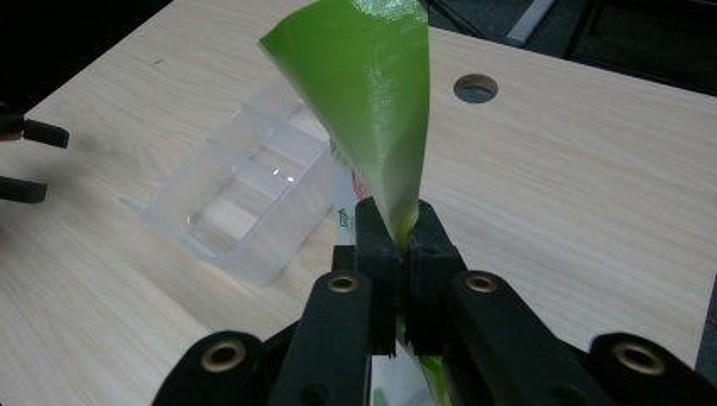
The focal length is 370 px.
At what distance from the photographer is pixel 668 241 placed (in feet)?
0.99

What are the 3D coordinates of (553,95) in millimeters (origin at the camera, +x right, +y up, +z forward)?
(215, 118, 398)

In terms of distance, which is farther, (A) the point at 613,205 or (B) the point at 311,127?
(B) the point at 311,127

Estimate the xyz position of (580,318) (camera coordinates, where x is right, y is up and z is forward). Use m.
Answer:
(0.174, -0.089, 0.283)

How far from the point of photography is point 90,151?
1.529 ft

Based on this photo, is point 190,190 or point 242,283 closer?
point 242,283

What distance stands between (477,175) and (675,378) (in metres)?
0.32

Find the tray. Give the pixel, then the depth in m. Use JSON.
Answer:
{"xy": [244, 198], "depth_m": 0.388}

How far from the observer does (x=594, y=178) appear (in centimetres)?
34.1

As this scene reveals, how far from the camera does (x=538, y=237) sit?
32.0 centimetres

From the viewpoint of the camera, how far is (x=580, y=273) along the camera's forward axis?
0.985 ft

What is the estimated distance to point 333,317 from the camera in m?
0.06

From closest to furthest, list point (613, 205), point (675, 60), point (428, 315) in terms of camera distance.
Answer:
point (428, 315)
point (613, 205)
point (675, 60)

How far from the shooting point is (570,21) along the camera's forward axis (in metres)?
1.33

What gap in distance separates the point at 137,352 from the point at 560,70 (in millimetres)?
520

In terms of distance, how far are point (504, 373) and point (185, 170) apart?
0.36 meters

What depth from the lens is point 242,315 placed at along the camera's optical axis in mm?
325

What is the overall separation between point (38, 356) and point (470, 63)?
54.1cm

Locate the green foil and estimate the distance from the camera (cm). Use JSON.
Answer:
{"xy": [372, 93], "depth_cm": 8.6}
